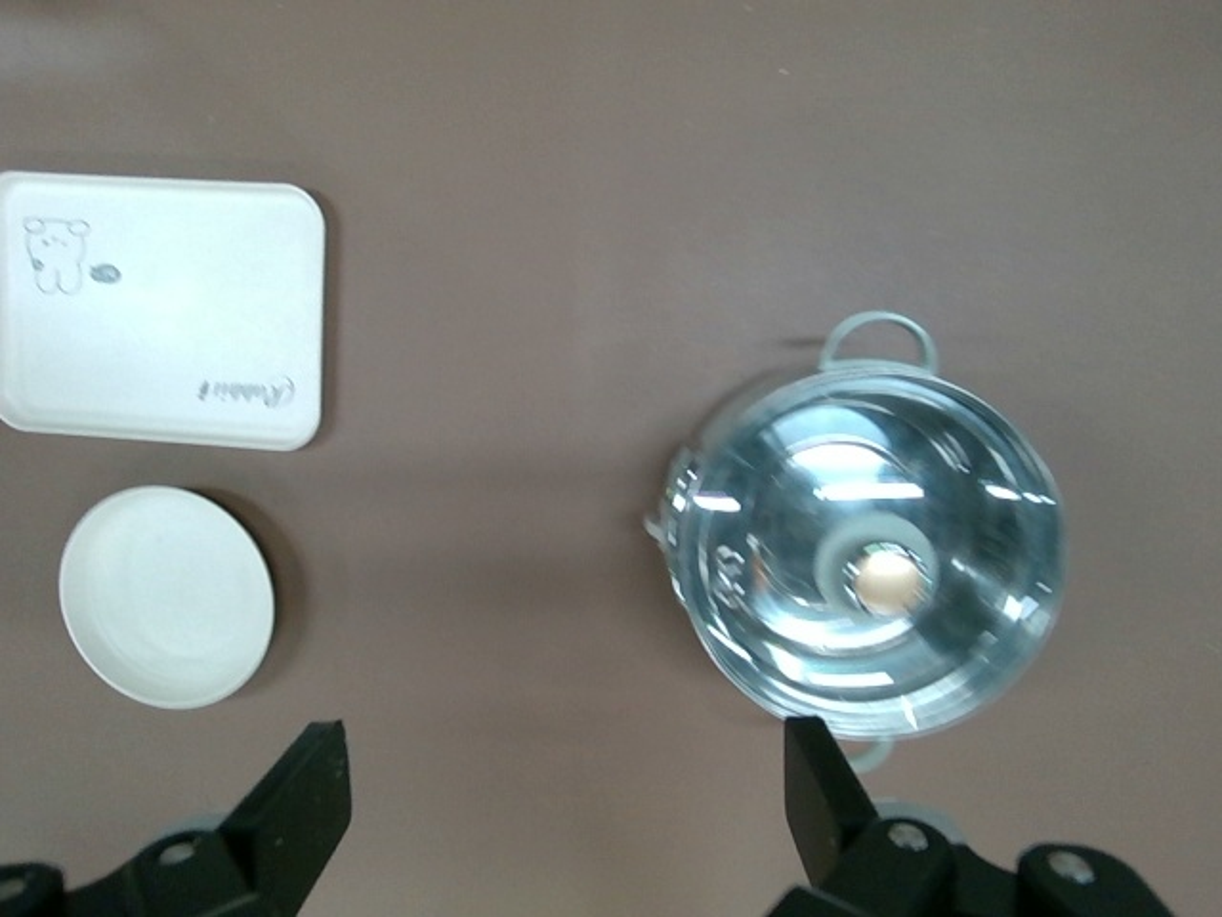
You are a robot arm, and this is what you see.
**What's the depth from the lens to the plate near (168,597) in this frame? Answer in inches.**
26.1 inches

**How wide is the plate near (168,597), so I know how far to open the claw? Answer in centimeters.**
19.3 centimeters

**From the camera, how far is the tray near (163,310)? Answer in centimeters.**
63.3 centimeters

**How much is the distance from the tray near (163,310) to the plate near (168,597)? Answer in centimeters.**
25.5 centimeters

